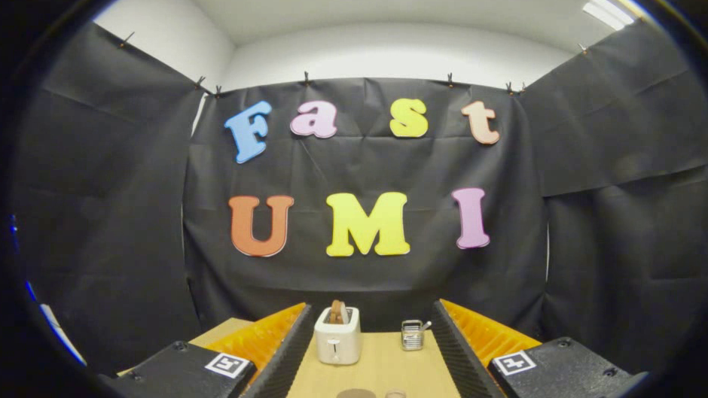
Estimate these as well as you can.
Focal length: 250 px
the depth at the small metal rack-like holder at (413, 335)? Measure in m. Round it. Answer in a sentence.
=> In this image, the depth of the small metal rack-like holder at (413, 335) is roughly 0.67 m.
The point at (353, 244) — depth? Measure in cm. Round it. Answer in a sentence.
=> From the lens, the point at (353, 244) is about 102 cm away.
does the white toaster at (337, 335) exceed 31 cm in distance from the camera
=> Yep.
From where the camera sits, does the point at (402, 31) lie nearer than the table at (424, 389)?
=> Nope.
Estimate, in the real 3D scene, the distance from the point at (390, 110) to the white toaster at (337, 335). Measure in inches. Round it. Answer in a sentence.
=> Measured point to point, the point at (390, 110) and the white toaster at (337, 335) are 45 in apart.
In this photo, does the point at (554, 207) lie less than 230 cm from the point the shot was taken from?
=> Yep.
